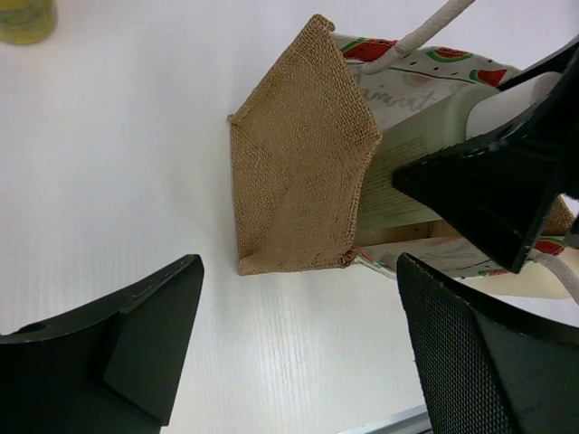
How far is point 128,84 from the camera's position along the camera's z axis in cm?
28.1

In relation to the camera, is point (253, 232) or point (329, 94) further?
point (253, 232)

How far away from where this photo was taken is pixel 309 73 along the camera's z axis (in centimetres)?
19.7

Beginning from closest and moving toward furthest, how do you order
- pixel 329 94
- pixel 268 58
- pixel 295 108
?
pixel 329 94, pixel 295 108, pixel 268 58

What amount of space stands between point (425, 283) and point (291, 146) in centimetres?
15.7

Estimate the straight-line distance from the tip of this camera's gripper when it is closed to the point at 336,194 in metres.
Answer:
0.060

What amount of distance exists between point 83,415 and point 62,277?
0.682ft

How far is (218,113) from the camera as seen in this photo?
1.011 feet

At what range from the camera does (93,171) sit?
0.262 m

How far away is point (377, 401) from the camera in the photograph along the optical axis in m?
0.335

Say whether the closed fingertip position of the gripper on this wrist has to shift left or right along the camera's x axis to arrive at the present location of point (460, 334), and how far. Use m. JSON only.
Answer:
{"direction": "right", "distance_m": 0.041}

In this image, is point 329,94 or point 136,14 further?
point 136,14

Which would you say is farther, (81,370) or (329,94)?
(329,94)

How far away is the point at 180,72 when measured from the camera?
0.983 ft

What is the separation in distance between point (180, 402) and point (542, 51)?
26.31 inches

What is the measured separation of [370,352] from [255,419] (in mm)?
123

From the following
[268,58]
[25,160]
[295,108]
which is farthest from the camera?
[268,58]

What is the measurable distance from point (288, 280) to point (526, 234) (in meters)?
0.205

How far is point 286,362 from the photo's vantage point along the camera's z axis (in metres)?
0.303

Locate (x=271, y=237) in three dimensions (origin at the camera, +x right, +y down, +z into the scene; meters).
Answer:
(-0.017, 0.015, 0.267)

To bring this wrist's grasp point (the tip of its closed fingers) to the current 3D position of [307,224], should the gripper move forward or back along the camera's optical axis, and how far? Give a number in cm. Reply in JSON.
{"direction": "forward", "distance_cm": 7.0}

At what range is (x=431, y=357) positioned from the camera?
110mm

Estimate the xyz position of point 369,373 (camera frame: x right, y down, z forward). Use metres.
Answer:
(0.072, 0.149, 0.335)

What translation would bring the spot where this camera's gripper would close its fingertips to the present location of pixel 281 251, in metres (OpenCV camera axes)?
(-0.009, 0.004, 0.089)

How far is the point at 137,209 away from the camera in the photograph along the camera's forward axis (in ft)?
0.889

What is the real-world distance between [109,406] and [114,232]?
0.677ft

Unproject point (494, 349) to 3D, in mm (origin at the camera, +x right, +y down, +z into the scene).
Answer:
(42, 28, 73)
